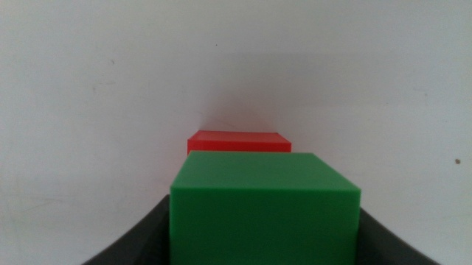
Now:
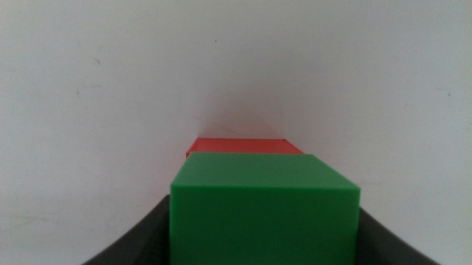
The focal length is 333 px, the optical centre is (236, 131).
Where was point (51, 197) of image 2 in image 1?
[68, 181]
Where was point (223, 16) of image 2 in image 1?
[223, 22]
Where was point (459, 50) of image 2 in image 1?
[435, 54]
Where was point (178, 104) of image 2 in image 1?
[182, 100]
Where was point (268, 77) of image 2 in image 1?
[263, 77]
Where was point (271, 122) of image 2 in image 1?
[264, 117]
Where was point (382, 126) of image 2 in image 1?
[365, 122]
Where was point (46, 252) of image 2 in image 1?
[62, 230]
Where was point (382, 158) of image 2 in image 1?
[365, 151]
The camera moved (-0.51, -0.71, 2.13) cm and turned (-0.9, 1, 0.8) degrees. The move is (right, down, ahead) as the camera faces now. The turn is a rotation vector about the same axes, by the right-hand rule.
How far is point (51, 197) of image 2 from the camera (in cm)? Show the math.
Same point in image 1: (68, 181)
Lens distortion: small
Corrected for the turn = (68, 181) rotated by (0.9, -1, -0.8) degrees = (62, 178)
Disparity in y = 178 - 197 = -19 px
Pixels from centre = 178 - 131 = 47 px
Depth = (focal length * move down - pixels from centre * move ahead) / disparity = (333 * (-0.71) - 47 * 2.13) / (-19) = (-236.43 - 100.11) / (-19) = -336.54 / (-19) = 17.7 cm
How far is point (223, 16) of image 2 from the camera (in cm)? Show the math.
Same point in image 1: (223, 22)
Lens distortion: small
Corrected for the turn = (223, 22) rotated by (0.9, -1, -0.8) degrees = (216, 16)
Disparity in x = 216 - 223 = -7 px, too small to triangulate
Estimated depth ≈ 17.2 cm
